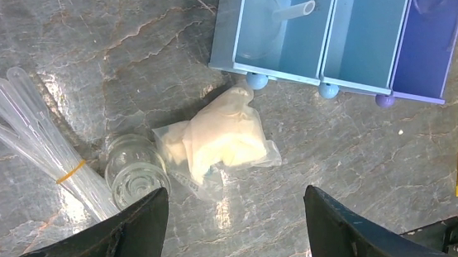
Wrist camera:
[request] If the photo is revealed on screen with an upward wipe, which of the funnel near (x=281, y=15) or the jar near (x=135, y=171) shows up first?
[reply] the jar
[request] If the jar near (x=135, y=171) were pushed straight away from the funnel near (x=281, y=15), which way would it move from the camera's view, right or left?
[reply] left
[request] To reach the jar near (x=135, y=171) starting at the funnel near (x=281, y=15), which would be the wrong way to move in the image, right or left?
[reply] right
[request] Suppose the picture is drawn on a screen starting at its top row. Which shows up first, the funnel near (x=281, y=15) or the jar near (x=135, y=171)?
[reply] the funnel
